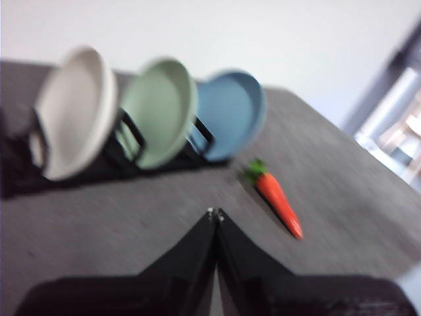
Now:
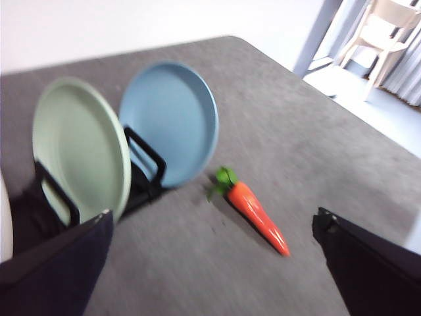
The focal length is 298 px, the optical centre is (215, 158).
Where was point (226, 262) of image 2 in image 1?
[245, 226]
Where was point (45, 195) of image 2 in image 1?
[118, 139]
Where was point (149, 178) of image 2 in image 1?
[197, 152]
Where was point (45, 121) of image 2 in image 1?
[136, 85]
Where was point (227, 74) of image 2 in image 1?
[273, 109]
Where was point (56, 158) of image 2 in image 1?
[135, 113]
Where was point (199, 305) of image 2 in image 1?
hidden
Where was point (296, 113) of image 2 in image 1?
[329, 150]
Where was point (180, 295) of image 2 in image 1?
hidden
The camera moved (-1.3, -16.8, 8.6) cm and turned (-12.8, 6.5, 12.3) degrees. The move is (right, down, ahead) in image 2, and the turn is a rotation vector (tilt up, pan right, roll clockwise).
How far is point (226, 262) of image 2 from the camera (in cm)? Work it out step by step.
In image 1: (245, 226)
Lens distortion: small
Corrected for the turn = (245, 226) rotated by (12.8, -6.5, -12.3) degrees = (217, 154)
Shift in y = 154 - 262 = -108 px
Pixels from centre = 154 - 158 = -4 px
Depth = (focal length * move down - pixels from centre * move ahead) / shift = (298 * (-16.8) - (-4) * 8.6) / (-108) = (-5006.4 - (-34.4)) / (-108) = -4972 / (-108) = 46.0 cm
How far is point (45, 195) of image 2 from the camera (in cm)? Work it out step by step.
In image 1: (118, 139)
Lens distortion: small
Corrected for the turn = (118, 139) rotated by (12.8, -6.5, -12.3) degrees = (66, 95)
Shift in y = 95 - 195 = -100 px
Pixels from centre = 95 - 158 = -63 px
Depth = (focal length * move down - pixels from centre * move ahead) / shift = (298 * (-16.8) - (-63) * 8.6) / (-100) = (-5006.4 - (-541.8)) / (-100) = -4464.6 / (-100) = 44.6 cm
